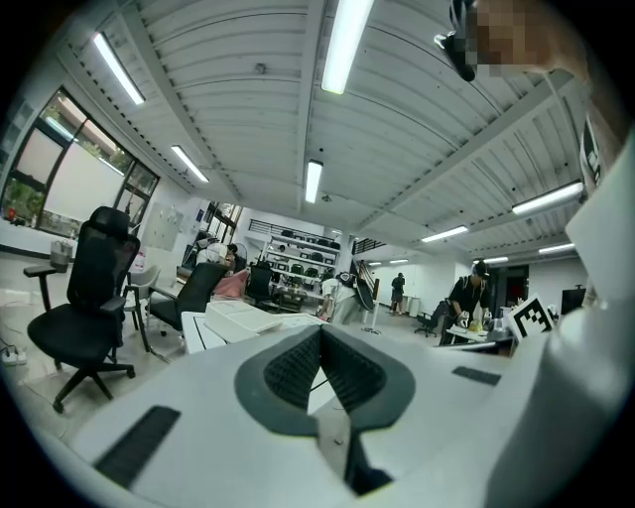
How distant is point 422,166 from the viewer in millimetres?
1770

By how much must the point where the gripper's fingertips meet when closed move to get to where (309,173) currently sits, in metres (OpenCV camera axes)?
(-0.145, -1.240, 1.974)

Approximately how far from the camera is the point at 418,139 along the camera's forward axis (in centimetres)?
139.2

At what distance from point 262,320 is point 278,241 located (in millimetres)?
3451

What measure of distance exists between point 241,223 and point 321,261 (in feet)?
9.303

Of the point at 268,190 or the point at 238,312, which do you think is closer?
the point at 238,312

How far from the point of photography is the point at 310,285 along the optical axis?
406.0 centimetres

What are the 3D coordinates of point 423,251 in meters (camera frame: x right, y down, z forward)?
(3.526, -0.028, 4.442)

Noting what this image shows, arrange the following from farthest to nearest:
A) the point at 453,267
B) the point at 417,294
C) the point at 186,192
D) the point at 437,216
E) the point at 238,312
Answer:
the point at 417,294, the point at 453,267, the point at 186,192, the point at 437,216, the point at 238,312

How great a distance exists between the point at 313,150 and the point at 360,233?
2.877m

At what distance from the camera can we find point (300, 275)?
3.669m

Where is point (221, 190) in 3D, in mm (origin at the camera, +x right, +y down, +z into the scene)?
(-2694, -1719, 3597)

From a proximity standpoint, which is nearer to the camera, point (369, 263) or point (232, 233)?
point (232, 233)

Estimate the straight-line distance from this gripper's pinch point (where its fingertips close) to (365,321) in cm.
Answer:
448.3

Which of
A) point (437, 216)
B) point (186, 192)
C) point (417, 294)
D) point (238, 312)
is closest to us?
point (238, 312)

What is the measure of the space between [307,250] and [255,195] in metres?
2.100

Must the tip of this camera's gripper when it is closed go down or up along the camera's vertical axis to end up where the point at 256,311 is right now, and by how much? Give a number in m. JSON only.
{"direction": "down", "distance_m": 0.195}

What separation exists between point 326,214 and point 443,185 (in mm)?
2940

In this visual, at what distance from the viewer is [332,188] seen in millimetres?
2976

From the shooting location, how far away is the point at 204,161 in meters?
2.301

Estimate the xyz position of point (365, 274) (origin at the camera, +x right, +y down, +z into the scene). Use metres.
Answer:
(1.620, 0.753, 4.961)

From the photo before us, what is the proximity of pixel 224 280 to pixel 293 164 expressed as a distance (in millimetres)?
2476

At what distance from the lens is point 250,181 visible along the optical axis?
10.276 feet

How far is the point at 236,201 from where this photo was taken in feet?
12.959

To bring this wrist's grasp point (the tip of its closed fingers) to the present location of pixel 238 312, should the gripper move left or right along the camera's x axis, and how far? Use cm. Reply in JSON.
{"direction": "left", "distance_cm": 30.8}

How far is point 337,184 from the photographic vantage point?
9.208 ft

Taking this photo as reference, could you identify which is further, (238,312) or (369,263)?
(369,263)
